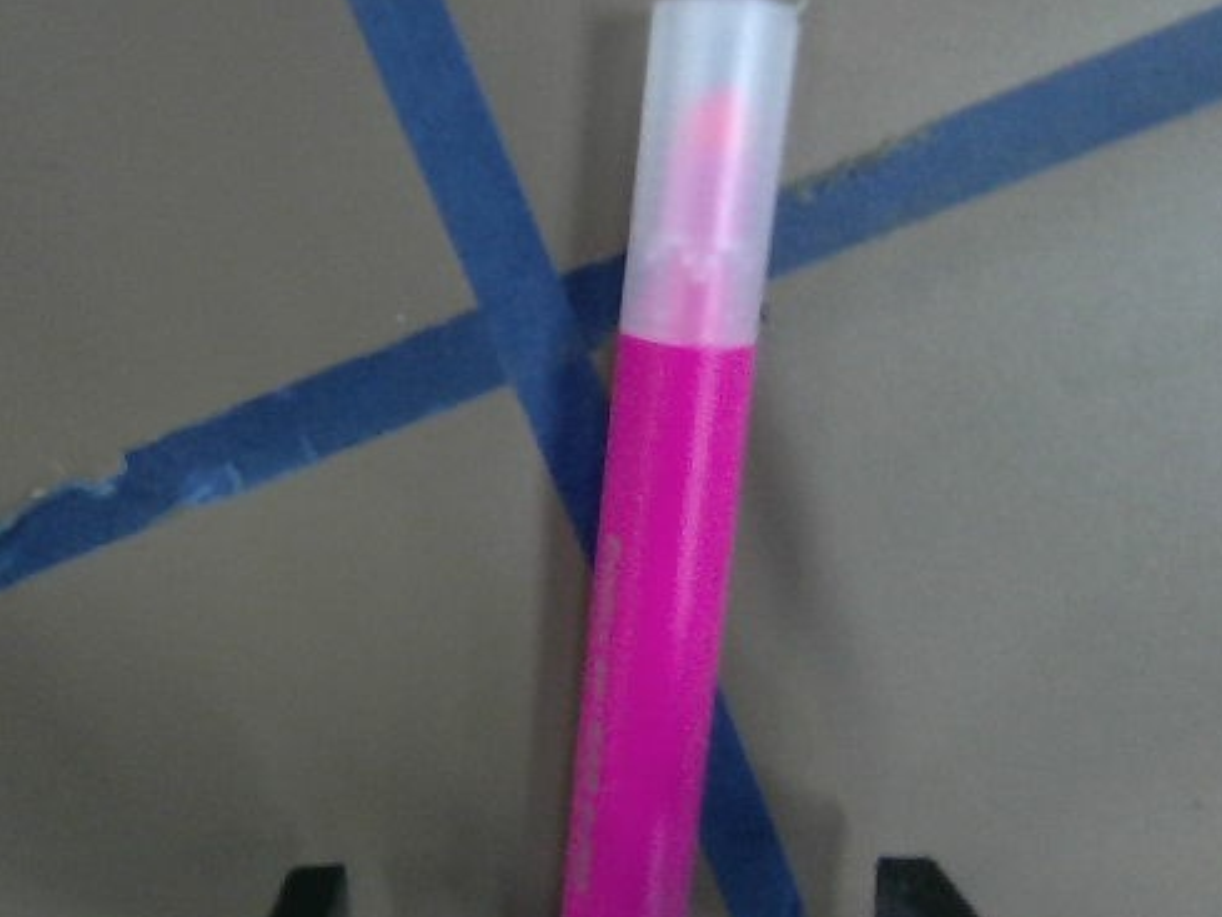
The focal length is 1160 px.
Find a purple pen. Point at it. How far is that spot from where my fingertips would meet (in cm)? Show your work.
Where the fingertips would meet: at (607, 913), depth ~ 16.0 cm
Purple pen: at (720, 71), depth ~ 12.5 cm
Forward = object depth - fingertip depth = 12.5 - 16.0 = -3.5 cm
Right of the fingertips ~ 1.0 cm
Down from the fingertips ~ -10.3 cm
Straight-line distance = sqrt(forward**2 + right**2 + down**2) = sqrt((-3.5)**2 + 1.0**2 + (-10.3)**2) = 10.9 cm
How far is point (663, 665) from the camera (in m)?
0.14
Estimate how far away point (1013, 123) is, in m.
0.14
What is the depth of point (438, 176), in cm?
13.6
